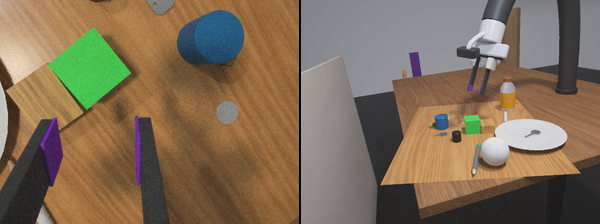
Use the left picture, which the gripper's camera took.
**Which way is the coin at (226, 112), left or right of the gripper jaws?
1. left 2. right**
2.

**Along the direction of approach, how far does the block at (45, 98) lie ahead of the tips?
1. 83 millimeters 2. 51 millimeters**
1.

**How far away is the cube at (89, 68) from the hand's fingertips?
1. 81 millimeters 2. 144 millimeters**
1.

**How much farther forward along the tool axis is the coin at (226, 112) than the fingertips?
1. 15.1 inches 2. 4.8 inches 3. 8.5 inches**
2.

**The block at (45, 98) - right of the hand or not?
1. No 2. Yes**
1.

